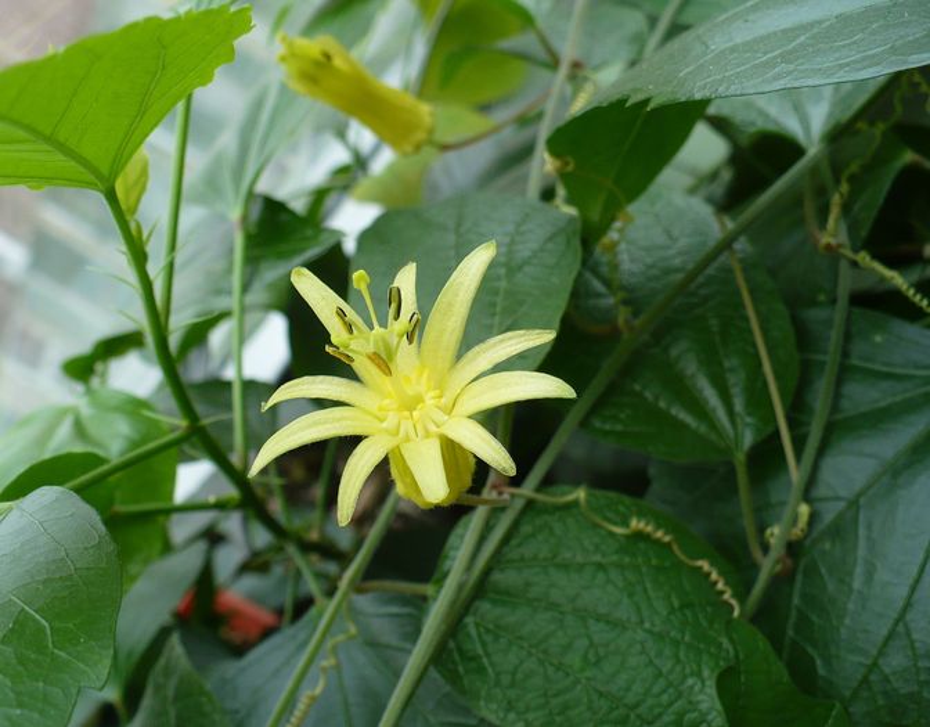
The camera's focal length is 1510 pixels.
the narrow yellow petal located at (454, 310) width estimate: 0.6 cm
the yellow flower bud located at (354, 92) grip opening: 1.1 cm
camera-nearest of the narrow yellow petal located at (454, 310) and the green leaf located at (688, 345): the narrow yellow petal
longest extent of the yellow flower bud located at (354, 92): 4.1 cm
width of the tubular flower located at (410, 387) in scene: 5.3 cm
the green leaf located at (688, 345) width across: 5.2 cm
